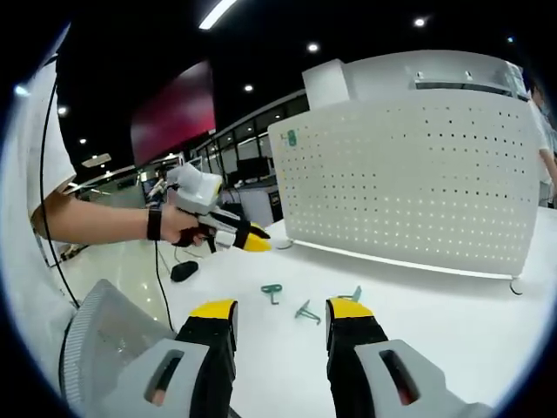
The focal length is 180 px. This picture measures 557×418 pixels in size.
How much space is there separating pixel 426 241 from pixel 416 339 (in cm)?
20.8

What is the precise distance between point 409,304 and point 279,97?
14.141 ft

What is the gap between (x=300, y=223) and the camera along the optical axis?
0.541 metres

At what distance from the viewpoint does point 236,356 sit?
0.214m

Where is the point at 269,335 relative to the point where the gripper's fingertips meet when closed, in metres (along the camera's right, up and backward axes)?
(-0.031, -0.141, -0.125)

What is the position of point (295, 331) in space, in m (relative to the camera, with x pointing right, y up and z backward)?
(0.023, -0.188, -0.255)

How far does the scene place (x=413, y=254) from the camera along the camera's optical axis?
1.053ft

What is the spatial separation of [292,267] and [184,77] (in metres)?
0.840

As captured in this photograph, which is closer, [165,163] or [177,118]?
[177,118]

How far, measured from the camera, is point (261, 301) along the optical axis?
1.118 feet

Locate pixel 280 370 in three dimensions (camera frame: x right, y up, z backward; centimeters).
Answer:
(-0.1, -21.3, -18.5)

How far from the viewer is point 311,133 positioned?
0.413 m

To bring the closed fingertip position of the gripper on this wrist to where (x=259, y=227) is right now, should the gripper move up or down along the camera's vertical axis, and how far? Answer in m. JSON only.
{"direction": "up", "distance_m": 0.031}

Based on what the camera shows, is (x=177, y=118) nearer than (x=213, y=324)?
No

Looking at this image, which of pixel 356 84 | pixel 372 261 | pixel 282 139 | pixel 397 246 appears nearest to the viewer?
pixel 397 246

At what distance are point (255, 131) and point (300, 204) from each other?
4477 millimetres

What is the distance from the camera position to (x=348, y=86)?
6.867 feet

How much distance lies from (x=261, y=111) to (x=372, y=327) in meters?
4.789

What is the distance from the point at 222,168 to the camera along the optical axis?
17.059ft

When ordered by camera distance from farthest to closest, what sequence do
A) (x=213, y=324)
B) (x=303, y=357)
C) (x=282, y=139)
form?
(x=282, y=139), (x=303, y=357), (x=213, y=324)

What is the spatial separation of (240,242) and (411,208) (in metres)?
0.335

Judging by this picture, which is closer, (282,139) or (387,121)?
(387,121)

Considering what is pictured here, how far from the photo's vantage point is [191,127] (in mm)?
596

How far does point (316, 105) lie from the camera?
2470 mm

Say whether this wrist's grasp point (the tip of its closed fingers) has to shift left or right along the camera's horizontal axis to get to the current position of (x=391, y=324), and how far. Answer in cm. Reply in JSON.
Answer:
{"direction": "right", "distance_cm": 16.2}

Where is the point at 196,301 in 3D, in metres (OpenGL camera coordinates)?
(-0.194, -0.198, -0.354)

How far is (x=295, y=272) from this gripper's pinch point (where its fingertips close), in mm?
311
